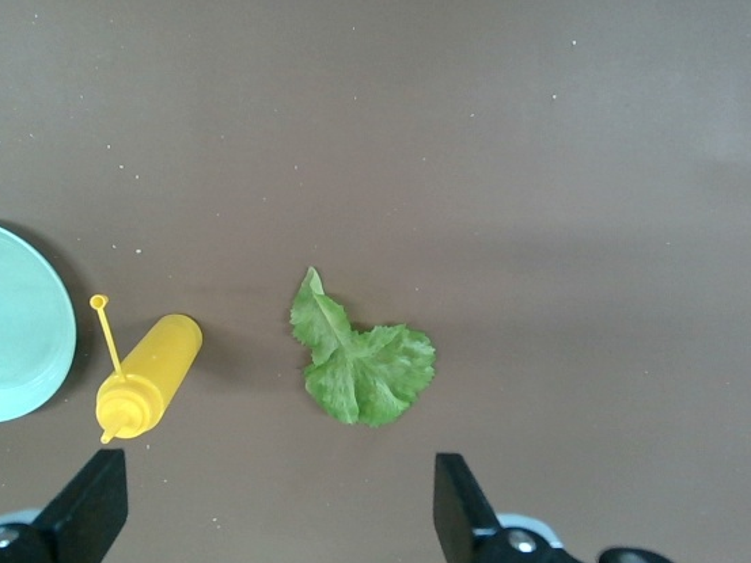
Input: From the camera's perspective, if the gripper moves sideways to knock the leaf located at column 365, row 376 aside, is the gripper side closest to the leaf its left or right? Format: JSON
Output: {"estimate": "right"}
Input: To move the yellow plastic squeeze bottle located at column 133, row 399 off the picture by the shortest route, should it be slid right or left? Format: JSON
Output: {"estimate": "left"}
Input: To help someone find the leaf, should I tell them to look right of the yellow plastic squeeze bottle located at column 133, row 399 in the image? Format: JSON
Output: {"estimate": "yes"}
